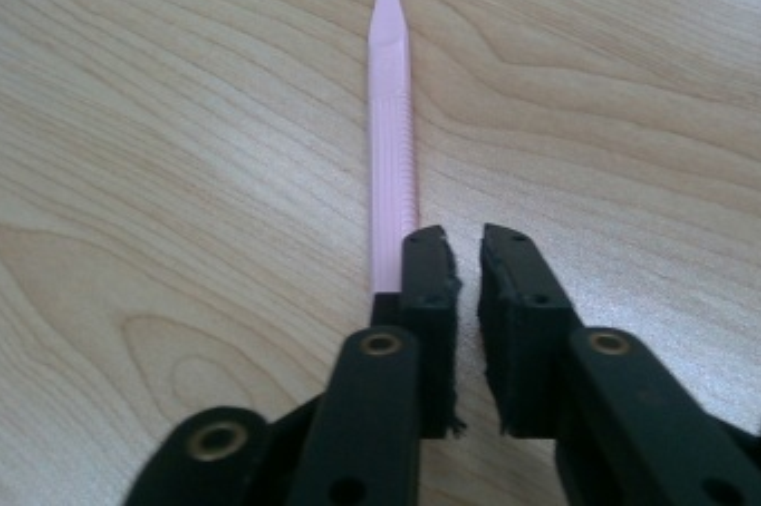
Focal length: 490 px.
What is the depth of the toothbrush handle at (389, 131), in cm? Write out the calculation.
Real size ~ 1.2 cm
Opposite edges: (369, 131), (411, 131)
Size in pixels = 411 - 369 = 42 px
Depth = focal length * real size / size in pixels = 490 * 1.2 / 42 = 14.0 cm
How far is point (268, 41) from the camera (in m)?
0.158
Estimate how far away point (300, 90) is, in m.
0.150
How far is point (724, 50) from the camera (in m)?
0.138
